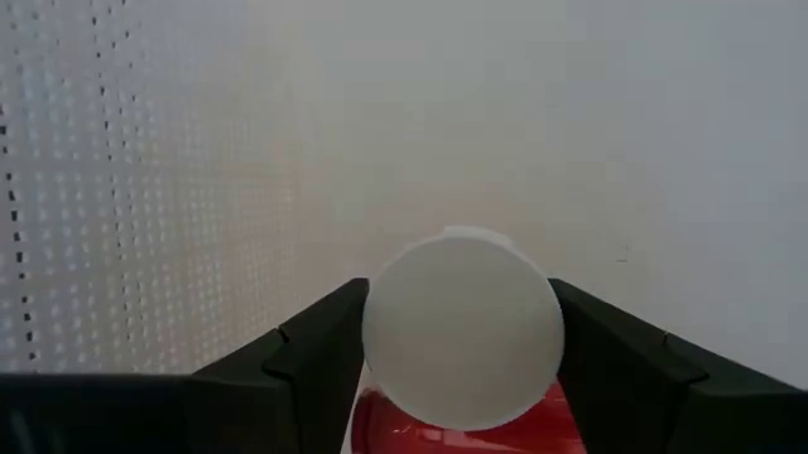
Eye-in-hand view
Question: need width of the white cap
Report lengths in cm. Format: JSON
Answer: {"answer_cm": 4.5}

